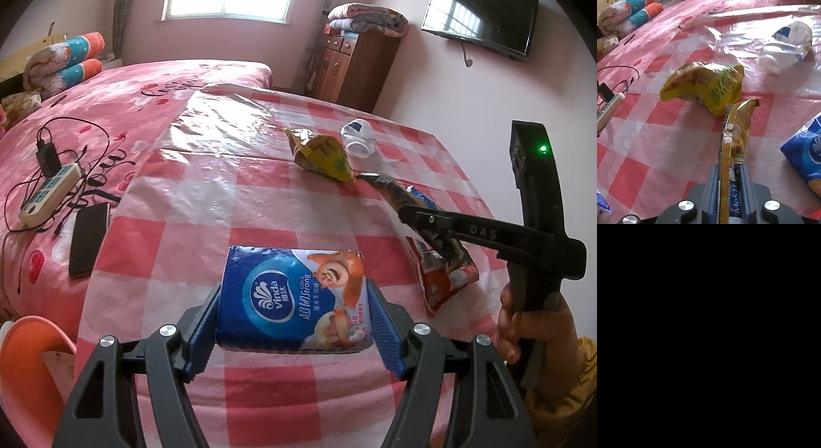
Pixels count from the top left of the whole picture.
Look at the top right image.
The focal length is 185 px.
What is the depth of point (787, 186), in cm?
13.2
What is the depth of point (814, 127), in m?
0.137
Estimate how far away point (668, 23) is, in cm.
98.6
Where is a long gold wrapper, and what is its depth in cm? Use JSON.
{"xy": [735, 135], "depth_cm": 13.2}
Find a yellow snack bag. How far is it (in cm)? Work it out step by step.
Location: (707, 87)
Endpoints: (673, 73), (740, 94)
Size in the image = √((740 - 673)² + (94 - 73)²) = 70 px
True size ≈ 7.9 cm
Depth = focal length × true size / size in the image = 185 × 7.9 / 70 = 20.9 cm
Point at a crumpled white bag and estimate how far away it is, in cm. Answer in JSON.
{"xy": [787, 48], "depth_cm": 20.3}
